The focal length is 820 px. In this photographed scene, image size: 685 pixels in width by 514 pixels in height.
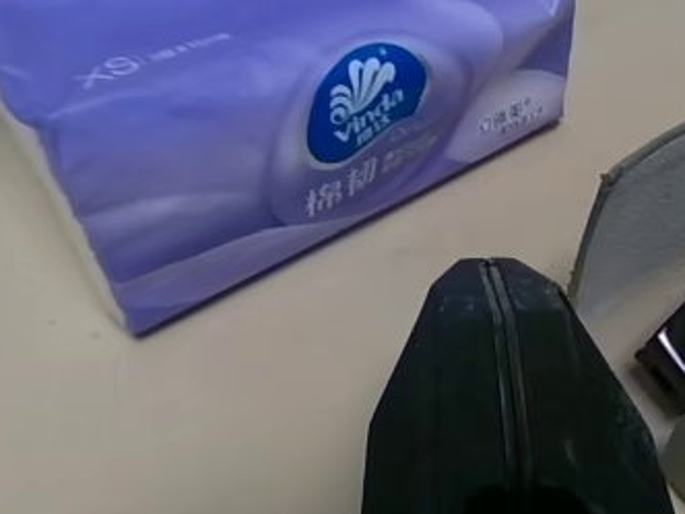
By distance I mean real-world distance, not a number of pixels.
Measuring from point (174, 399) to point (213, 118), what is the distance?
0.056 metres

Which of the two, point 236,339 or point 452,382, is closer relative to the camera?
point 452,382

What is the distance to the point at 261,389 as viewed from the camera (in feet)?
0.530

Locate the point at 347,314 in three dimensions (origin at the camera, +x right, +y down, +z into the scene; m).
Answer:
(0.001, 0.012, 0.171)

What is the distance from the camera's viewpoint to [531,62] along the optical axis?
177mm

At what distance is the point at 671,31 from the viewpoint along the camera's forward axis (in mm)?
226

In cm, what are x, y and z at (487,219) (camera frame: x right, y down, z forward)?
(3.3, -0.9, 18.3)

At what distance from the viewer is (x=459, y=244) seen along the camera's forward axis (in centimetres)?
17.9

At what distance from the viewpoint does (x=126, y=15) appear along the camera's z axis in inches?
5.85

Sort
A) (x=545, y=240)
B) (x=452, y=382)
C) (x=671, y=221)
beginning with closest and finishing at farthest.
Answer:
(x=452, y=382) < (x=671, y=221) < (x=545, y=240)

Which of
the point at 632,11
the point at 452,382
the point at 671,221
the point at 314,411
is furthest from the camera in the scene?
the point at 632,11

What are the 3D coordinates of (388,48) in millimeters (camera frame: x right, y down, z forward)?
(9, -41, 156)

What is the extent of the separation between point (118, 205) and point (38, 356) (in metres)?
0.047

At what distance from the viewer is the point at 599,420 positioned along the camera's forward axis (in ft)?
0.270

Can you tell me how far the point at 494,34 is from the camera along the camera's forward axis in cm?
16.6

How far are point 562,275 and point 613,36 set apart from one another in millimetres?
96

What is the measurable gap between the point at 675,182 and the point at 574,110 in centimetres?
8.2

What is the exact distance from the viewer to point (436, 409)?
0.085 meters

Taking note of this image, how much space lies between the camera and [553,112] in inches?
7.67

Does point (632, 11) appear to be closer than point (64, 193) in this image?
No

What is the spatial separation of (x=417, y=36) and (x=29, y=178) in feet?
0.373

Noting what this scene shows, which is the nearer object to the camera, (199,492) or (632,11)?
(199,492)
